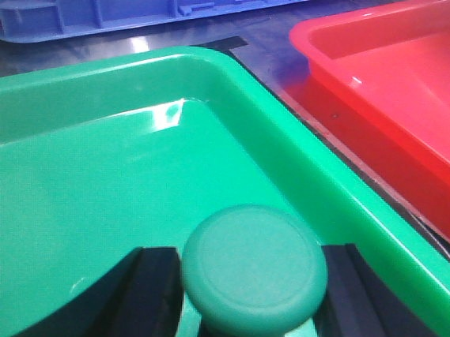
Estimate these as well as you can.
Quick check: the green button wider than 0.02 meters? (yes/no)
yes
